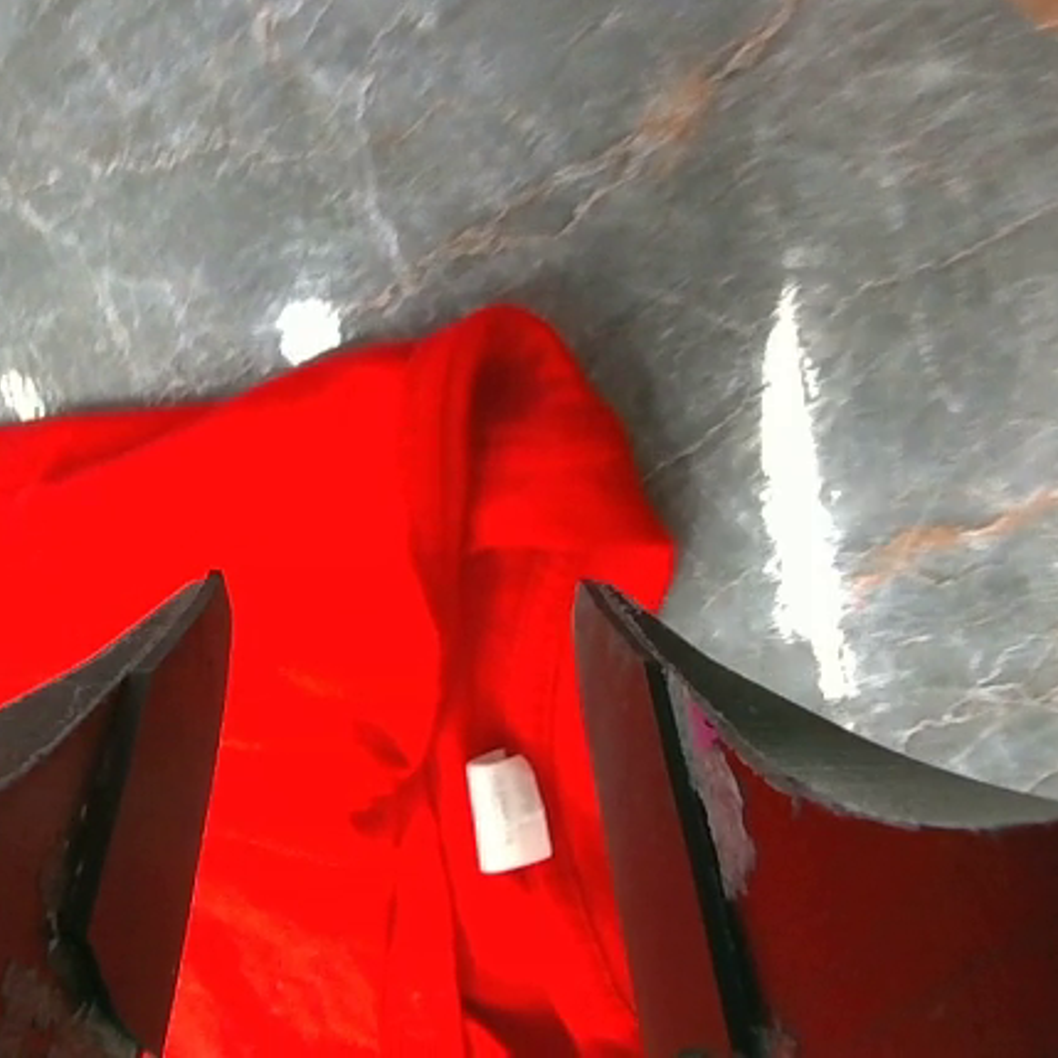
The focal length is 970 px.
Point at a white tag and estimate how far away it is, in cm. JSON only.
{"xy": [501, 785], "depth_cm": 22.1}
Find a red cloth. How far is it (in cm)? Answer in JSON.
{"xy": [403, 509], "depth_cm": 20.0}
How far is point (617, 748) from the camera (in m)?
0.119
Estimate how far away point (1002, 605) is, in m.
0.195
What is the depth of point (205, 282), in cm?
21.8
